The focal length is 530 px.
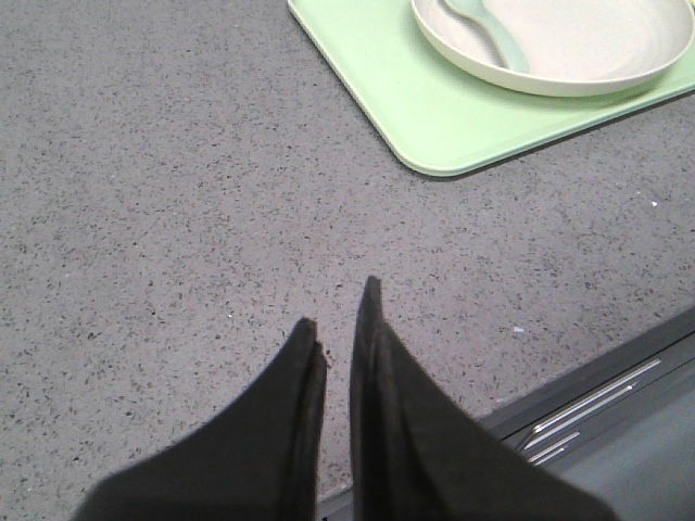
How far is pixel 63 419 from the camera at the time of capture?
0.857 ft

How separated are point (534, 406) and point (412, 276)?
0.094 m

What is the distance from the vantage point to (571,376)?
0.912ft

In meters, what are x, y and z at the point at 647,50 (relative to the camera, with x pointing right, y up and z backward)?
(0.240, 0.149, -0.431)

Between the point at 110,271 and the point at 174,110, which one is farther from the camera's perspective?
the point at 174,110

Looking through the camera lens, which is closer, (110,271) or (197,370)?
(197,370)

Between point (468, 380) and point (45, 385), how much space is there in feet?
0.704

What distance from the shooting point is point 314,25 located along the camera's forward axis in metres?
0.459

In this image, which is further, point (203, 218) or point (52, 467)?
point (203, 218)

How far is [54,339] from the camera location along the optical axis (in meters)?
0.287

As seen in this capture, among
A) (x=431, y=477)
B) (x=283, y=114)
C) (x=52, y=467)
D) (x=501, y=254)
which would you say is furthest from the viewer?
(x=283, y=114)

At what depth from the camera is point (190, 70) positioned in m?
0.426

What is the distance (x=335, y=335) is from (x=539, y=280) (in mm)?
122

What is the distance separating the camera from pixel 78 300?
0.301m

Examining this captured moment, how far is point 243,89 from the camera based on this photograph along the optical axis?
0.411 m

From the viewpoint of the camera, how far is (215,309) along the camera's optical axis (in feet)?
0.975

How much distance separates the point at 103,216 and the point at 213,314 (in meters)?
0.105

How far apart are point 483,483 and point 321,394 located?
0.054m

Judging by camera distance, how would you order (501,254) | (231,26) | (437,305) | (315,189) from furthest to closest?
(231,26), (315,189), (501,254), (437,305)

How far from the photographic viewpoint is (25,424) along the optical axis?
10.23 inches

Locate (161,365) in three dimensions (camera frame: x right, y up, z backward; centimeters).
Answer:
(-9.7, -6.7, -27.8)

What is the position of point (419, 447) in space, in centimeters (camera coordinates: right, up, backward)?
(0.9, -2.8, -7.1)

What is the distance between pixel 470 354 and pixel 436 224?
87mm
